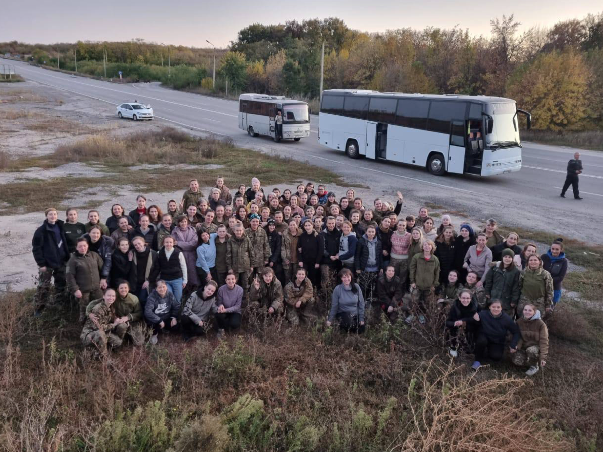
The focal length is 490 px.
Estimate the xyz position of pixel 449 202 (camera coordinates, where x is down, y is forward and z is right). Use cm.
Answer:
(-77, 1615, 492)

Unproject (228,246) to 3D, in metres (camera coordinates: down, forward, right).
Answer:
(0.35, 8.31, -1.25)

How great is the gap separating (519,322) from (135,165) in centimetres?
1817

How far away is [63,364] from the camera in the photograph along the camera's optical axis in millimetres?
6573

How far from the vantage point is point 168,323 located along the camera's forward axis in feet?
25.0

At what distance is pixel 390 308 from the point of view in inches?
318

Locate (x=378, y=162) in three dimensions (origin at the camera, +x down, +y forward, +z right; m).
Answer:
(-3.11, 23.63, 3.74)

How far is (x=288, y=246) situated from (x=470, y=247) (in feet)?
10.3

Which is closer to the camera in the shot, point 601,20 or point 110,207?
point 110,207

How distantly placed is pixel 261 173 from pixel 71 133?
53.6 ft

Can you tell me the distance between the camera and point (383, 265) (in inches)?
345

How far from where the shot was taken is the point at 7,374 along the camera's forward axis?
5962mm

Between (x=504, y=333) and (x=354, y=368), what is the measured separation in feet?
7.30

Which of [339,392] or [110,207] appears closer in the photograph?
[339,392]

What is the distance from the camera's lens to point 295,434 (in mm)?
5558

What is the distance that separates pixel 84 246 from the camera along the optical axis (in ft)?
24.0

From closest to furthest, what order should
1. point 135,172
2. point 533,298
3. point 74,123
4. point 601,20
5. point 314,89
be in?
point 533,298 < point 135,172 < point 74,123 < point 601,20 < point 314,89

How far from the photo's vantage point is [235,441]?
5.37 meters

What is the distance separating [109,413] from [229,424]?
1.42m

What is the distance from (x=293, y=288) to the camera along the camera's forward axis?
8.10 meters

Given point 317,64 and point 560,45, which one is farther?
point 317,64

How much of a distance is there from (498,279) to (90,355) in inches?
242

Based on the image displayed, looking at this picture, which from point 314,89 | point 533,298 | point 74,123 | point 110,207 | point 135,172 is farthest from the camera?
point 314,89
